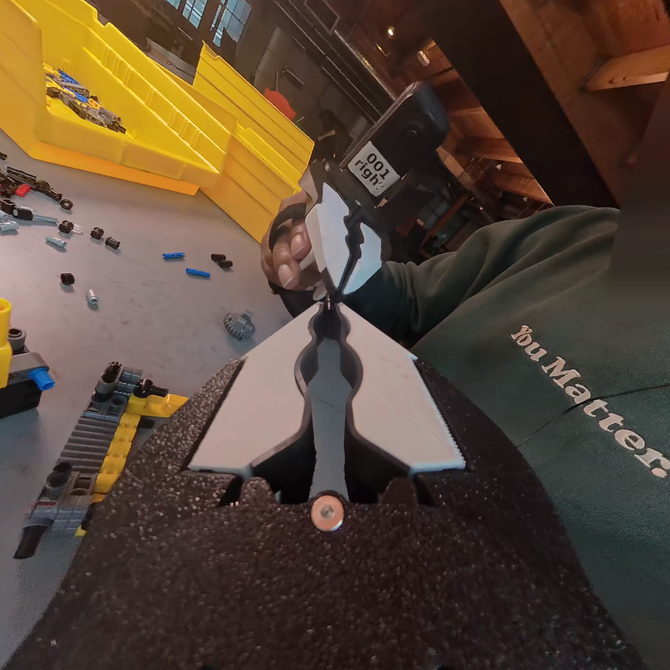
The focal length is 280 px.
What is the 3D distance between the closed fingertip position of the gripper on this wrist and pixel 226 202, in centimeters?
39.0

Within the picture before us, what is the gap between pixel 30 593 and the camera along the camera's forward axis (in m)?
0.095

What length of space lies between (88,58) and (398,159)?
0.516m

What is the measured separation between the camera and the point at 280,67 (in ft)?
14.131

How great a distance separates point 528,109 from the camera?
318.3 centimetres

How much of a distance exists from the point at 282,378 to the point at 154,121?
20.13 inches

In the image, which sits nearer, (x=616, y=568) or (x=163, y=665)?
(x=163, y=665)

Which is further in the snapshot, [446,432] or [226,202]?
[226,202]

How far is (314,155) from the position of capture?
4134 millimetres

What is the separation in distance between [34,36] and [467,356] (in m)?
0.425

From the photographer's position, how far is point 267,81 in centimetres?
424.6

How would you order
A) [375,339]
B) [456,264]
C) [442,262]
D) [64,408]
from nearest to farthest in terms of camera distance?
[375,339], [64,408], [456,264], [442,262]

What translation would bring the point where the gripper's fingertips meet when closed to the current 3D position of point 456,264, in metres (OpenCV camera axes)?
(0.168, -0.083, 0.237)

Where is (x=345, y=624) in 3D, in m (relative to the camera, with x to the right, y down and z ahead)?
(0.001, 0.041, 0.040)

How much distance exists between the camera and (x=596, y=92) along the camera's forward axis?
9.980ft

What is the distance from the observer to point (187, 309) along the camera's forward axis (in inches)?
9.52

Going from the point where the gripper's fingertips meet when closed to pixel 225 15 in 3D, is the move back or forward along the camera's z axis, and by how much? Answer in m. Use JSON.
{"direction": "forward", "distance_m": 3.664}

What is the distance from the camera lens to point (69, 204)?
0.233 metres

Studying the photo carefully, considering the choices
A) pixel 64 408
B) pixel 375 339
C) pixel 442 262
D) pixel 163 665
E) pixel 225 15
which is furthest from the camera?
pixel 225 15

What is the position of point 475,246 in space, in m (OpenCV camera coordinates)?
(0.188, -0.119, 0.377)

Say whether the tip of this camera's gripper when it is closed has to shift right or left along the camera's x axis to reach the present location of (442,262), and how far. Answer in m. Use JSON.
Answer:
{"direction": "right", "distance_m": 0.161}

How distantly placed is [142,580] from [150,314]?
0.683 ft

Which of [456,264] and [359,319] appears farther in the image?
[456,264]

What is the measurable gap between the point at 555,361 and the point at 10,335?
0.328 meters

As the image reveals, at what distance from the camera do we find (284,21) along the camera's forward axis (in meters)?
4.083

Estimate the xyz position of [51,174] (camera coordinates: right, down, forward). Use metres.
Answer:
(-0.256, -0.145, 0.254)

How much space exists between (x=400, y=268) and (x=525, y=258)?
17.0cm
